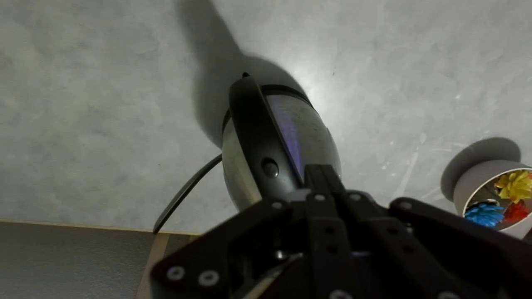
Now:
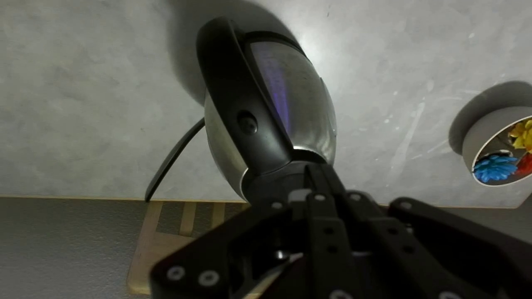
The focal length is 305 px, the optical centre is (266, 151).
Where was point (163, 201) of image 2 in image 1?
[170, 233]
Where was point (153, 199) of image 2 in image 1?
[161, 231]
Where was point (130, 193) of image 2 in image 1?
[140, 224]
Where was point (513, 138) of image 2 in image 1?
[498, 189]
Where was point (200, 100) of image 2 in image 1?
[217, 142]
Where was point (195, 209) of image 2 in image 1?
hidden
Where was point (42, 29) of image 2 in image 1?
[84, 74]
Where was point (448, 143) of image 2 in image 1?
[440, 191]
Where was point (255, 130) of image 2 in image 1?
[276, 174]
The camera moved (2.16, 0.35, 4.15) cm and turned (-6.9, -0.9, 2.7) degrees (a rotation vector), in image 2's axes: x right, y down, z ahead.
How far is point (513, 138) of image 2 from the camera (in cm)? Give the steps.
Match in image 1: (498, 189)
Lens distortion: small
With the camera's turn undone = (498, 189) rotated by (6.9, 0.9, -2.7) degrees = (505, 141)
Disparity in x = 505 − 513 = -8 px, too small to triangulate
Depth by eye ≈ 48.6 cm
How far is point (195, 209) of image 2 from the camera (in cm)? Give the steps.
Match in image 1: hidden, so can't triangulate
Depth by eye ≈ 62.2 cm
